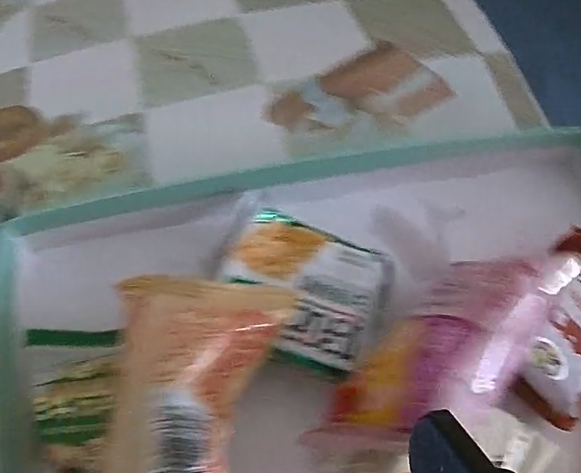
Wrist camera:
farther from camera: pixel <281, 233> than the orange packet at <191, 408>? Yes.
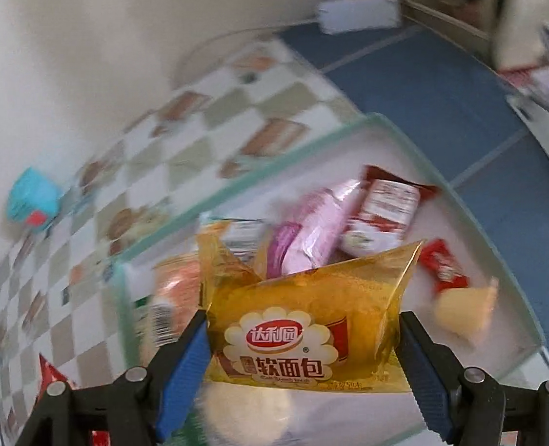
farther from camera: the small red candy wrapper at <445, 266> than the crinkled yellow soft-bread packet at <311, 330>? Yes.
